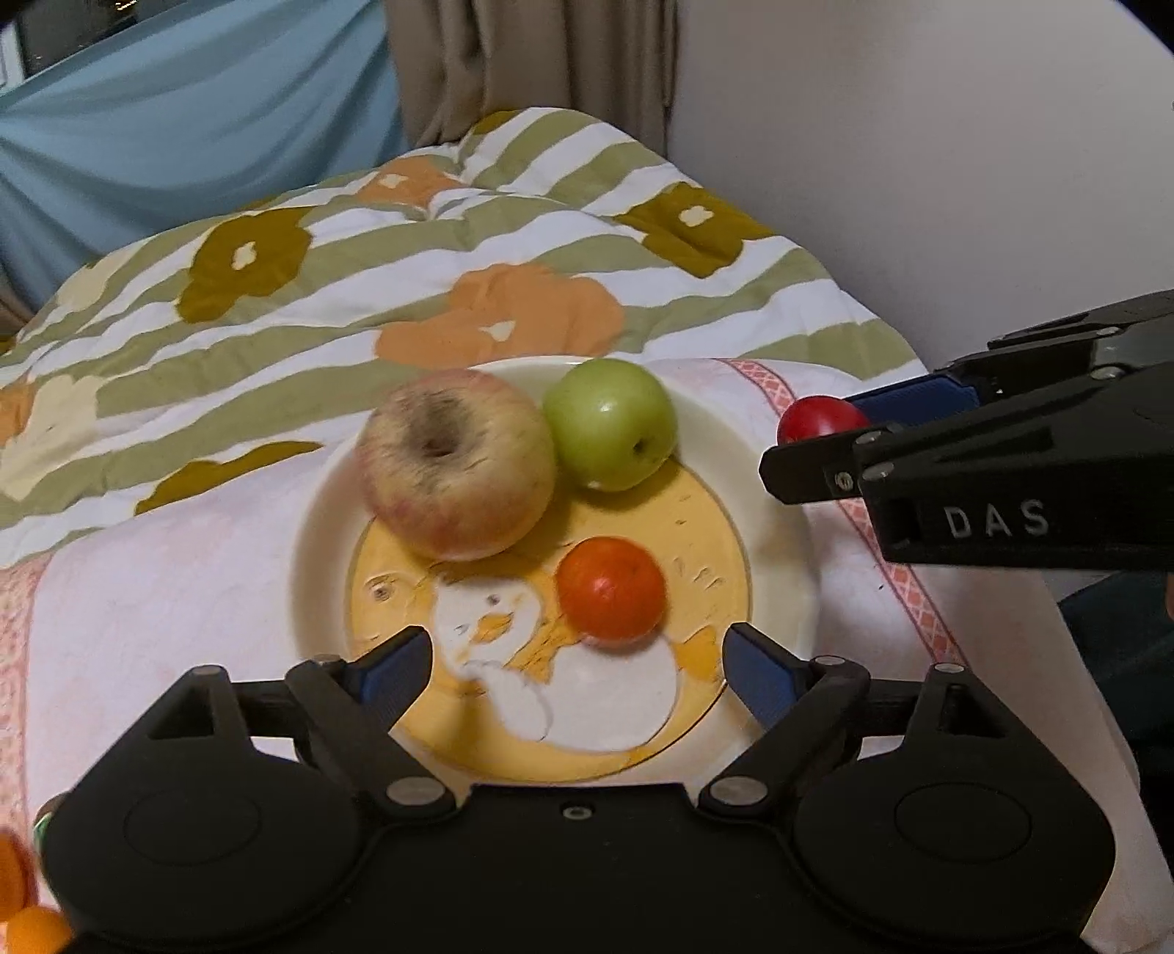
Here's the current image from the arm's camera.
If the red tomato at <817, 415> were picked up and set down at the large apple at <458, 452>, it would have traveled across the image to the left.
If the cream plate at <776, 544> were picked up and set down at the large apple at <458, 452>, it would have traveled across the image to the left.
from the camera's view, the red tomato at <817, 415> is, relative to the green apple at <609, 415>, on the right.
